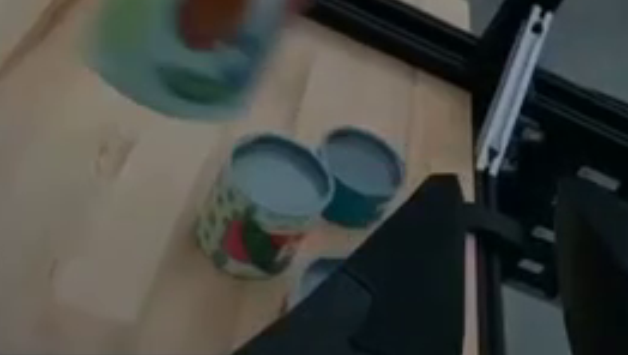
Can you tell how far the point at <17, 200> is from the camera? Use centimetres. About 44.7 cm.
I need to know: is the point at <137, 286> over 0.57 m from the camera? Nope.
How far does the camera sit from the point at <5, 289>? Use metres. About 0.408 m.
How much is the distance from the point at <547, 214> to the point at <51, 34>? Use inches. About 19.3 in.
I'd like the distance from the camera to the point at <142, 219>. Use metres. About 0.471 m.
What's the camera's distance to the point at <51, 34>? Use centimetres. About 54.6 cm.
